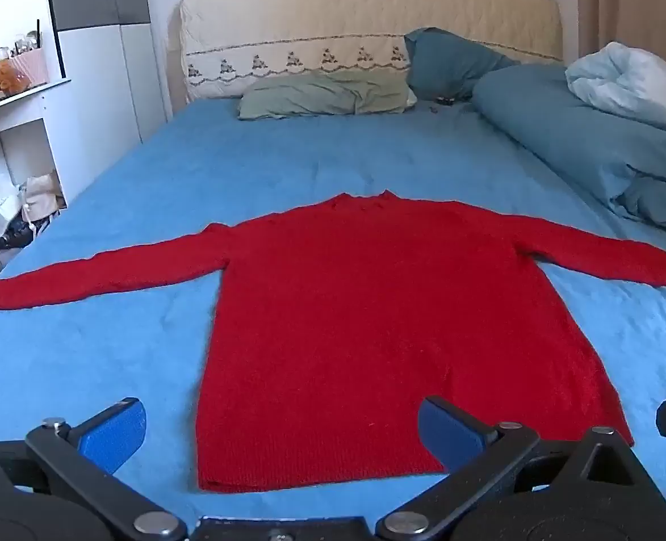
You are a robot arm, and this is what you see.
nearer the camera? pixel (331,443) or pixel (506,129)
Looks like pixel (331,443).
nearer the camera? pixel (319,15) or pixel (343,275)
Looks like pixel (343,275).
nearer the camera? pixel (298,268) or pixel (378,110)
Looks like pixel (298,268).
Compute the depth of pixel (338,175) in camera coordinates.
The depth is 0.891 meters.
